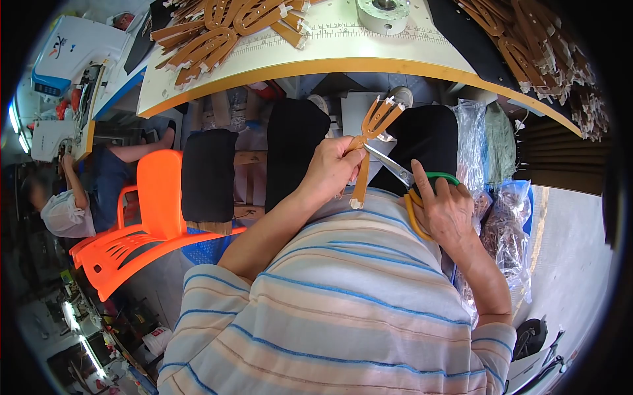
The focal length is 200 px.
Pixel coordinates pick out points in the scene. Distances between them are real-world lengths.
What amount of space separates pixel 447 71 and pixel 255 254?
0.351 m

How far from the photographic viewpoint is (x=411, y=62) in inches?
6.79

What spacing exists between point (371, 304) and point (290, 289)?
0.078 m

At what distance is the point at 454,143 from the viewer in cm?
35.9

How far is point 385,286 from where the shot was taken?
0.176 meters

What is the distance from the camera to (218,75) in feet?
0.745

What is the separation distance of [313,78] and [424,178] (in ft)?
2.970

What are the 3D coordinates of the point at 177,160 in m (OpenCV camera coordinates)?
(-0.500, -0.146, 0.645)

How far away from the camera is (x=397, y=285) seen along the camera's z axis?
17.7 cm

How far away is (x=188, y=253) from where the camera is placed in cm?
112.8

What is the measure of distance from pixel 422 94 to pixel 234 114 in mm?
1005

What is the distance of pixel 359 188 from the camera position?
0.279 meters

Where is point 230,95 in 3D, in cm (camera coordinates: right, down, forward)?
(-46.7, -61.6, 102.8)

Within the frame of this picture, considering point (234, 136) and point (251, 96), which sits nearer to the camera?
point (234, 136)

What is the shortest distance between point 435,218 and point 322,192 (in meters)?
0.157

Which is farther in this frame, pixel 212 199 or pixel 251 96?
pixel 251 96

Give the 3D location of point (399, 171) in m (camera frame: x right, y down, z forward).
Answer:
(0.131, -0.041, 0.274)

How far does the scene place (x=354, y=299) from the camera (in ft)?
0.554

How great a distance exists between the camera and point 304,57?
198 mm

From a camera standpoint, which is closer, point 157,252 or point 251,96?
point 157,252

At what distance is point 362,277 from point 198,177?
60.2 cm
